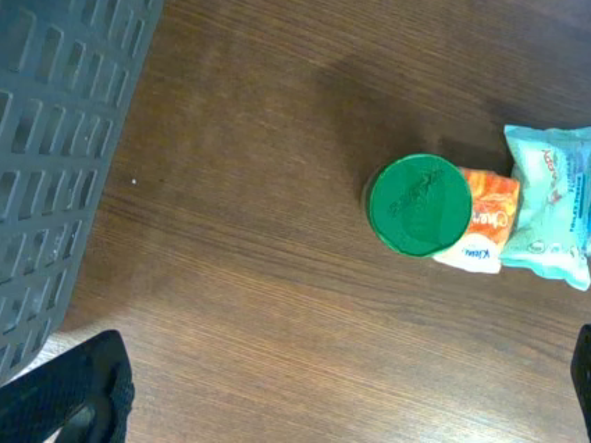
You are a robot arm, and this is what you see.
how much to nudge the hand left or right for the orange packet 8.8 centimetres to the right
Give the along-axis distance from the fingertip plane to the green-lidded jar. 18.6 centimetres
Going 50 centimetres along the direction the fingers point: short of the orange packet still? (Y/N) N
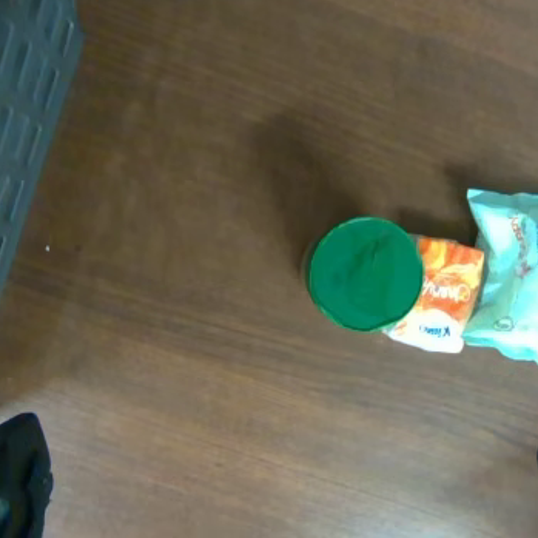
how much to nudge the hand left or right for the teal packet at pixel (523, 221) 15.3 centimetres to the right
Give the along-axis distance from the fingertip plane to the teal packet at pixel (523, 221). 24.5 centimetres
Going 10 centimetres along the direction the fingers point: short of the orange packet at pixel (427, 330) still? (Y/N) Y
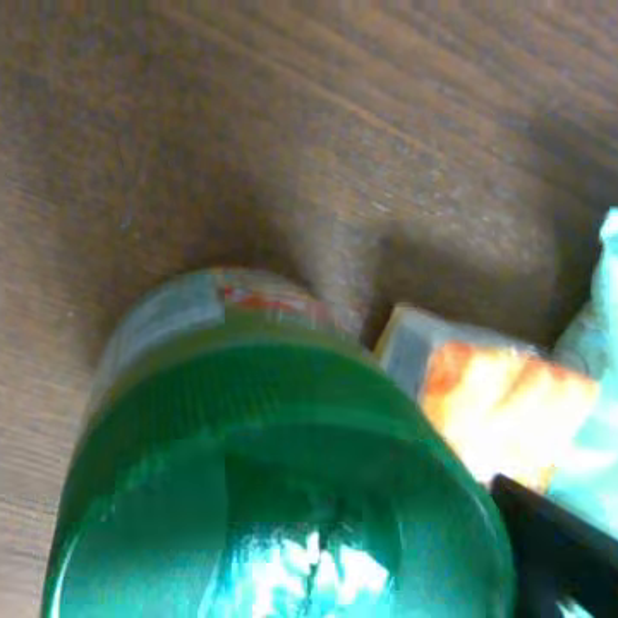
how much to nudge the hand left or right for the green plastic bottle 0.7 centimetres to the right
